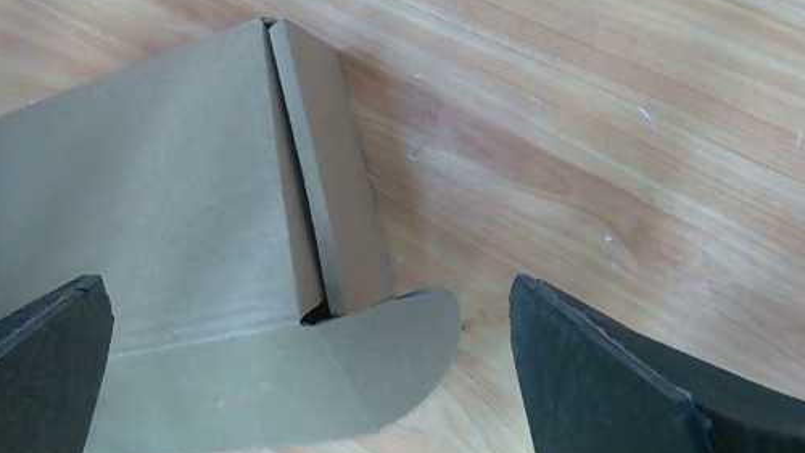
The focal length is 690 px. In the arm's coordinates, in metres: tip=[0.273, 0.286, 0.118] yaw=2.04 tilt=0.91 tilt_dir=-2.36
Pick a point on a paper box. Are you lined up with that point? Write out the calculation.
Paper box: pixel (171, 181)
Where the gripper would land if lowered straight down: (405, 252)
Offset right in the image ≈ -0.055 m
Offset up in the image ≈ 0.026 m
Image right, in the arm's axes = (cos(yaw), sin(yaw)) = (cos(2.04), sin(2.04)) = (-0.452, 0.892)
Image up, in the arm's axes = (-sin(yaw), cos(yaw)) = (-0.892, -0.452)
Move = offset right × image right + offset up × image up = -0.055 × (-0.452, 0.892) + 0.026 × (-0.892, -0.452) = (0.002, -0.061) m
New position = tip + move = (0.273, 0.286) + (0.002, -0.061) = (0.275, 0.225) m
Length of the move = √(0.002² + (-0.061)²) = 0.061 m
Lined up (within 0.02 m)? 0.061 ≥ 0.02, so no
